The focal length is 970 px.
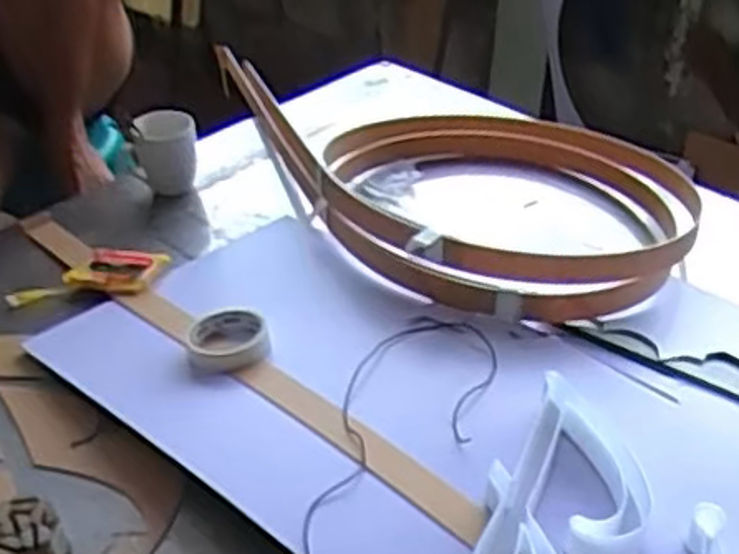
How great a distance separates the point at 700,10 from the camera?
2.01 metres

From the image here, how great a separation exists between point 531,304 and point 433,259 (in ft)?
0.41

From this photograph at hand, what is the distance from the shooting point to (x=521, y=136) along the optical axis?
57.23 inches

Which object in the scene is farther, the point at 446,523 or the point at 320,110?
the point at 320,110

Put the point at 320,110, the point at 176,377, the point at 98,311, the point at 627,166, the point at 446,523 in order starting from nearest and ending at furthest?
the point at 446,523, the point at 176,377, the point at 98,311, the point at 627,166, the point at 320,110

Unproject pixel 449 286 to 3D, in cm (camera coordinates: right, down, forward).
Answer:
(9.5, 1.1, 111.8)

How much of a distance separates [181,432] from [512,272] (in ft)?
1.27

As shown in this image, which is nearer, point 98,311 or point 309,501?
point 309,501

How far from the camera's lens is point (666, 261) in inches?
43.79

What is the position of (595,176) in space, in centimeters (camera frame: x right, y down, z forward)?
(33.9, -15.0, 141.6)

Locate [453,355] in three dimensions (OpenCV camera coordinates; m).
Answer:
(0.095, 0.088, 1.076)

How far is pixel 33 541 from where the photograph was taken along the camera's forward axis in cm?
89.3

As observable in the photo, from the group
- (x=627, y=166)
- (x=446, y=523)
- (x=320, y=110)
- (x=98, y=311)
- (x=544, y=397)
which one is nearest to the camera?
(x=446, y=523)

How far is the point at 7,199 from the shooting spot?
4.972 feet

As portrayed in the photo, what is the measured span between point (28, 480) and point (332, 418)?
0.31m

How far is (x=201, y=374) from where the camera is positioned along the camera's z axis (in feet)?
3.50

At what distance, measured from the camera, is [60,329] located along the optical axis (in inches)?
46.18

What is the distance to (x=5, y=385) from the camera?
1.11 metres

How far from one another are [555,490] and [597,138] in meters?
0.68

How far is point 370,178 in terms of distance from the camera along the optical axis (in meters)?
1.42

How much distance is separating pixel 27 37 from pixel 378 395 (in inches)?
27.38

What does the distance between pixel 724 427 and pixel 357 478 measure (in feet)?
1.24

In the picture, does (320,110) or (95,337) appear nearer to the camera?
(95,337)
